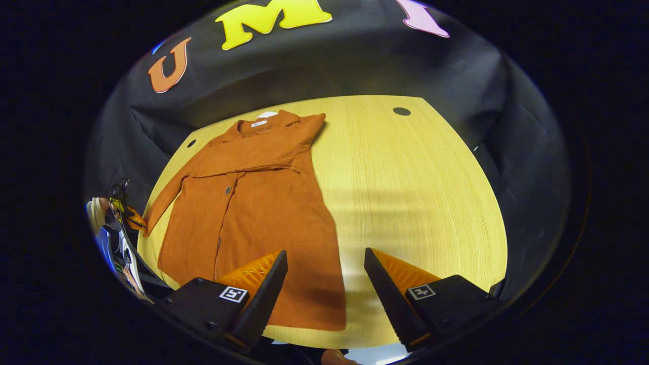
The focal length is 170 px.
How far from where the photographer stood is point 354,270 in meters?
0.194

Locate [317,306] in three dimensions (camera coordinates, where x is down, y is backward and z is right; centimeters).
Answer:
(18.0, -16.0, -1.1)

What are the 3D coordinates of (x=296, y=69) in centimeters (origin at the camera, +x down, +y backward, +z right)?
(-40.2, -36.9, -8.7)

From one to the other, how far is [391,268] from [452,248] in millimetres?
172

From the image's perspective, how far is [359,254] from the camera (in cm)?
20.8

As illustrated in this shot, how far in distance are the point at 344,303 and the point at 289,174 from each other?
26.3cm

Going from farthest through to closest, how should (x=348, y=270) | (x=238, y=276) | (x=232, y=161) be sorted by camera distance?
(x=232, y=161) > (x=348, y=270) > (x=238, y=276)

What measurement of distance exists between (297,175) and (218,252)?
221 mm

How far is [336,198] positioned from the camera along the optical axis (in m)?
0.267

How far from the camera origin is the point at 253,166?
31.8 cm

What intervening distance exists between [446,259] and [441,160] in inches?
8.78

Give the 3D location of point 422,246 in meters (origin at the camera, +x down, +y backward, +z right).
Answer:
(0.100, -0.196, 0.143)

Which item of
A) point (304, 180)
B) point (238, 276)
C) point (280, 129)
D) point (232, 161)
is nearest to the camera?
point (238, 276)

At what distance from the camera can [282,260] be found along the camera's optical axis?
0.424 feet

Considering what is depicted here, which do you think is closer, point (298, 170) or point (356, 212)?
point (356, 212)

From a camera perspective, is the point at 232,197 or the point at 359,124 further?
the point at 359,124

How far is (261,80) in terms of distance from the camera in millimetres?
396

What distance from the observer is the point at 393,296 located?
72 millimetres

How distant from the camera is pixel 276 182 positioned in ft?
0.967

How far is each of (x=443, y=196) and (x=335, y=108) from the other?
0.401 m

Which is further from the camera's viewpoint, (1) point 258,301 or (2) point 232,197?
(2) point 232,197

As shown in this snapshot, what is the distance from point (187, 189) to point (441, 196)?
593mm

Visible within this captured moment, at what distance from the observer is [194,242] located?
240mm
